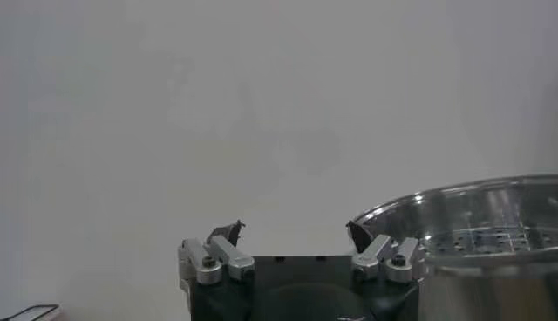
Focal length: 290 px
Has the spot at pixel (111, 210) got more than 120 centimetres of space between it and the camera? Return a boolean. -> False
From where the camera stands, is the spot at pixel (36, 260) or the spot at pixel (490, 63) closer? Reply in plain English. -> It's the spot at pixel (36, 260).
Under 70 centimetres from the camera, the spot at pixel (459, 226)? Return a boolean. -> True
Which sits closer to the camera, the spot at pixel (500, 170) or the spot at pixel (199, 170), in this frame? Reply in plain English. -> It's the spot at pixel (199, 170).
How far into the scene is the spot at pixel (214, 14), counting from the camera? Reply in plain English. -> 53.6 centimetres or so.
